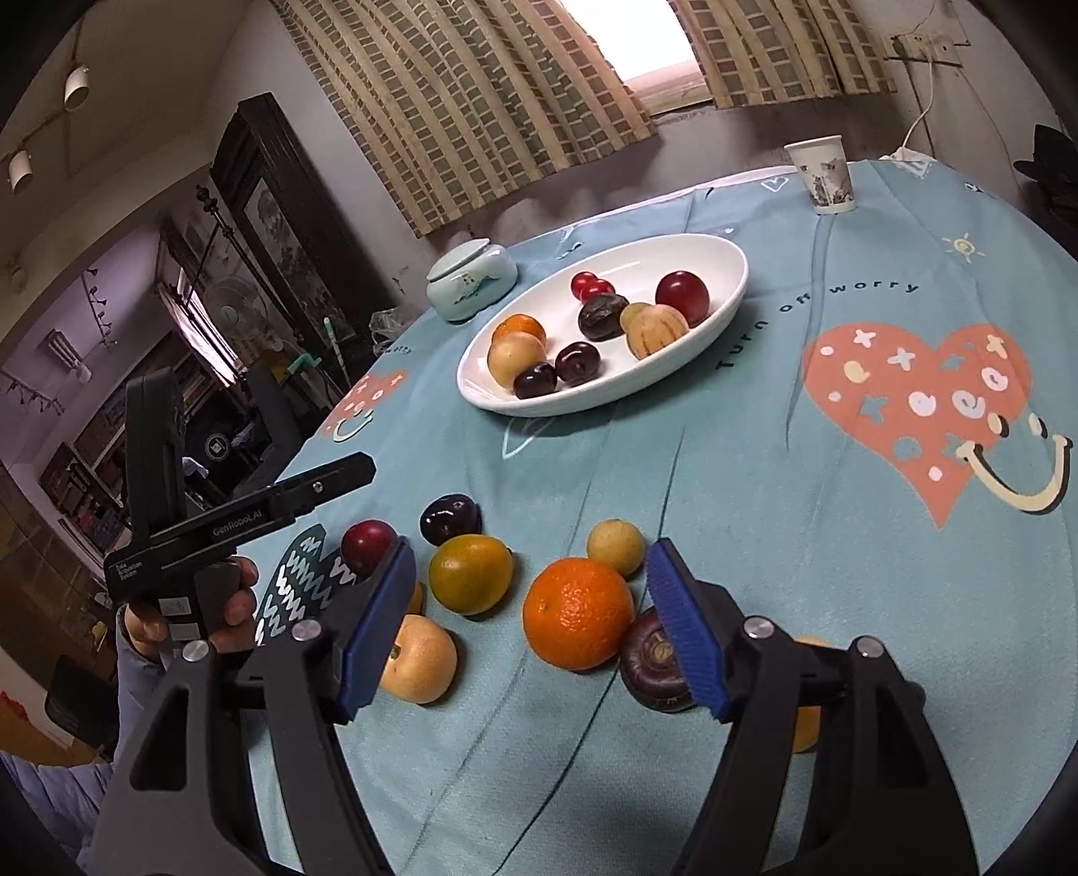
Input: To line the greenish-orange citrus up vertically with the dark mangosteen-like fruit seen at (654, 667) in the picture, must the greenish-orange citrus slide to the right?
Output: Yes
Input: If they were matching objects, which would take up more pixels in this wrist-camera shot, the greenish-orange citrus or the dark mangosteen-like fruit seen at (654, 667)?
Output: The dark mangosteen-like fruit
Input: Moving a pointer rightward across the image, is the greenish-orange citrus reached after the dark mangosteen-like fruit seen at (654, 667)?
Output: No
